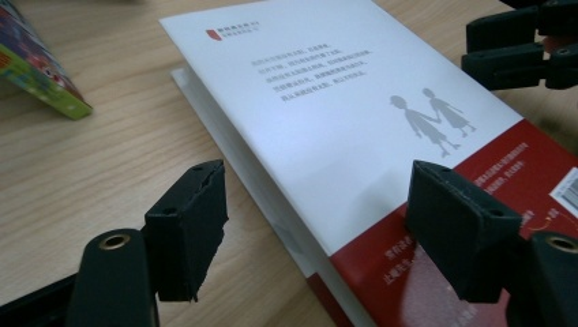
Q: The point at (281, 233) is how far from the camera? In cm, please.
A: 13.3cm
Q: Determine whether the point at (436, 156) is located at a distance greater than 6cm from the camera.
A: Yes
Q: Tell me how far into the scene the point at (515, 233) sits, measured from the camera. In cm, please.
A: 6.3cm
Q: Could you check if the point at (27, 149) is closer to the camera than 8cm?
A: No
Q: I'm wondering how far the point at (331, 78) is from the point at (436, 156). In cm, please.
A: 6.3cm
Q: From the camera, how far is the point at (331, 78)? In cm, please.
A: 15.1cm
